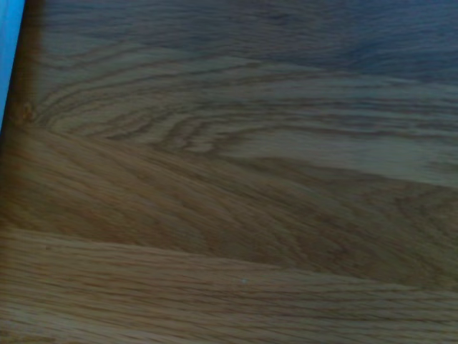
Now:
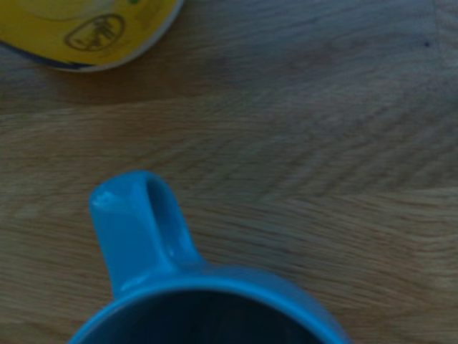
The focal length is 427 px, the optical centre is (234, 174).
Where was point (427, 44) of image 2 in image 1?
out of view
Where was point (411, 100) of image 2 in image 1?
out of view
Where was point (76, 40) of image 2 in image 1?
out of view
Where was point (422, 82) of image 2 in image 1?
out of view
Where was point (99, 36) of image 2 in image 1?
out of view
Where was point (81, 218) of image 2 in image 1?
out of view
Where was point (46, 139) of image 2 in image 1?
out of view
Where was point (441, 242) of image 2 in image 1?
out of view
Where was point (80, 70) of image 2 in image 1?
out of view
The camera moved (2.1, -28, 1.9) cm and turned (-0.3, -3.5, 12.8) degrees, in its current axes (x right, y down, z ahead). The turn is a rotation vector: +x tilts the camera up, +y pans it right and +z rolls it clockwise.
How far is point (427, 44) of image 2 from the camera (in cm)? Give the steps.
In image 1: out of view, so can't triangulate
Depth ≈ 19.5 cm
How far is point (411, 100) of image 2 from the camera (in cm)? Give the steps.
In image 1: out of view, so can't triangulate
Depth ≈ 19.6 cm
